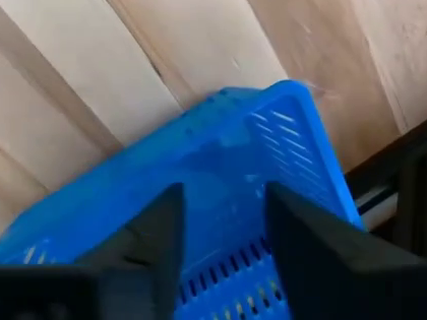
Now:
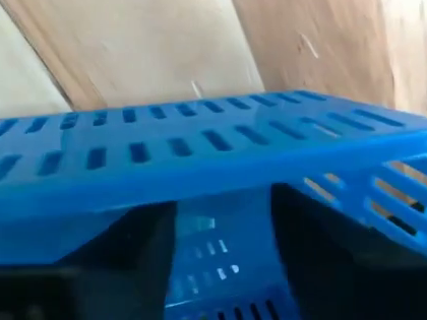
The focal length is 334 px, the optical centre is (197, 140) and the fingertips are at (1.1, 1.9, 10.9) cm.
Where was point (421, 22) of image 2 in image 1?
out of view
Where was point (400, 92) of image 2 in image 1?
[373, 50]
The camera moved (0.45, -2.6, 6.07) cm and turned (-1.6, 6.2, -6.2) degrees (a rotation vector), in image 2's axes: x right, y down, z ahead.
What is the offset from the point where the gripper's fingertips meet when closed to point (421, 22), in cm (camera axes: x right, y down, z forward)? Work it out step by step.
In image 1: out of view, so can't triangulate
Estimated depth ≈ 10.9 cm
Right of the camera = (x − centre x) × depth / focal length = (421 − 197) × 10.9 / 334 = 7.3 cm
Down from the camera = (y − centre y) × depth / focal length = (22 − 140) × 10.9 / 334 = -3.9 cm
From the fingertips = (right, down, depth) − fingertips = (7.3, -3.9, 10.9) − (1.1, 1.9, 10.9) = (6.2, -5.8, 0.0) cm
Is that point where the fingertips would close? no
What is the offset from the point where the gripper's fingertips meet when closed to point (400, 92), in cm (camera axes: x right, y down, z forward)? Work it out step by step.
In image 1: (373, 50)
Lens distortion: small
Without the rotation = (373, 50) rotated by (1.6, -6.2, 6.2) degrees = (339, 62)
Parallax in x = 339 − 400 = -61 px
Pixels from centre = 339 − 197 = 142 px
Depth = (focal length × move right − pixels from centre × move ahead) / parallax = (334 × 0.45 − 142 × 6.07) / (-61) = (150.3 − 861.94) / (-61) = -711.64 / (-61) = 11.7 cm
Right of the camera = (x − centre x) × depth / focal length = (400 − 197) × 11.7 / 334 = 7.1 cm
Down from the camera = (y − centre y) × depth / focal length = (92 − 140) × 11.7 / 334 = -1.7 cm
From the fingertips = (right, down, depth) − fingertips = (7.1, -1.7, 11.7) − (1.1, 1.9, 10.9) = (6.0, -3.6, 0.8) cm
Is that point where the fingertips would close? no
